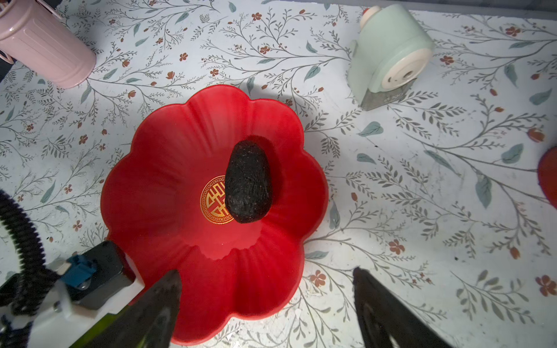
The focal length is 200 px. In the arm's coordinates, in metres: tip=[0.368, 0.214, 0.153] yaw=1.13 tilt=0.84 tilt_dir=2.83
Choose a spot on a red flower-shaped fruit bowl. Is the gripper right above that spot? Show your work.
Red flower-shaped fruit bowl: at (238, 264)
Spot straight below the gripper: (282, 265)
Error right in the picture: about -0.051 m
Error up in the picture: about 0.000 m
Picture right, in the arm's axes = (cos(yaw), sin(yaw)) = (cos(1.13), sin(1.13)) = (0.427, 0.904)
Picture up, in the arm's axes = (-sin(yaw), cos(yaw)) = (-0.904, 0.427)
Move = error right * picture right + error up * picture up = -0.051 * (0.427, 0.904) + 0.000 * (-0.904, 0.427) = (-0.022, -0.046) m
New position = tip + move = (0.368, 0.214) + (-0.022, -0.046) = (0.346, 0.168) m
Distance to move = sqrt((-0.022)^2 + (-0.046)^2) = 0.051 m
Lined up (within 0.02 m)? 0.051 >= 0.02, so no
